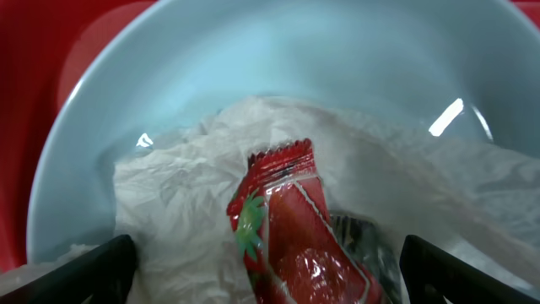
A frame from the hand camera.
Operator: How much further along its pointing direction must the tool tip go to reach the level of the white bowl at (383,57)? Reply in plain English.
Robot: Depth-wise, along the approach, the white bowl at (383,57) lies in front of the fingers by 3.3 cm.
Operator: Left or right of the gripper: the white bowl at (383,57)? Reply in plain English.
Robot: To reach the white bowl at (383,57), the hand has to go right.
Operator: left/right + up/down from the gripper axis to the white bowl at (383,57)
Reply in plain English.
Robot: Aligning the claw with the white bowl at (383,57) in gripper coordinates takes 4.2 cm right and 6.0 cm up.
